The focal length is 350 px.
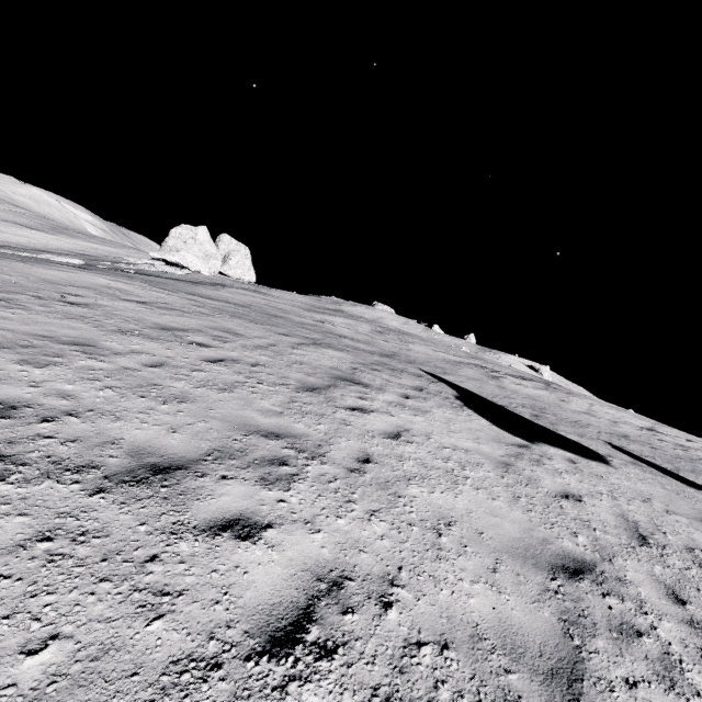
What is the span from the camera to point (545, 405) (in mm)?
14805

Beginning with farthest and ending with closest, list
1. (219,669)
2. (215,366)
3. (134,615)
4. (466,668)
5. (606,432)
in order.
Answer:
(606,432) → (215,366) → (466,668) → (134,615) → (219,669)

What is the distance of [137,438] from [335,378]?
206 inches

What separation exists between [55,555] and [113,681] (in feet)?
3.51

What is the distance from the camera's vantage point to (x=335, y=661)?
7.98 ft

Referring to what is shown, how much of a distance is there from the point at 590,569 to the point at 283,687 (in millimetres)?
4016

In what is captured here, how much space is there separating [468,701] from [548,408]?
13946 millimetres

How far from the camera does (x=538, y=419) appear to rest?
1173cm

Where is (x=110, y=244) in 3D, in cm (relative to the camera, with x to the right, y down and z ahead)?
(-3511, -1560, 5119)

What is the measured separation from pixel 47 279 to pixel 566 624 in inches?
532

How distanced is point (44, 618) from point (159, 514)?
1037 millimetres

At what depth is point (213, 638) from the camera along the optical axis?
7.70 feet

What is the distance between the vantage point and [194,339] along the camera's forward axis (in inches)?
337

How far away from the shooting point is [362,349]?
15.0 metres

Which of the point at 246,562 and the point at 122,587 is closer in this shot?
the point at 122,587

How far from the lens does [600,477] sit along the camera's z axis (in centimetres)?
775

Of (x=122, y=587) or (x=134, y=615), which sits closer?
(x=134, y=615)

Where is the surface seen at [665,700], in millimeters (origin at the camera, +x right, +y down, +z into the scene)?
(2595, 2885, 2898)

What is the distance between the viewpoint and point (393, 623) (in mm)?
2842

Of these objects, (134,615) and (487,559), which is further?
(487,559)

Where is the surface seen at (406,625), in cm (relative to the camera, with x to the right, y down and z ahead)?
(45, 224, 286)

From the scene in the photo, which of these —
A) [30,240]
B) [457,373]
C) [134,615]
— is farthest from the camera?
[30,240]

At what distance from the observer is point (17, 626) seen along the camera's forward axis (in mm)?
2098
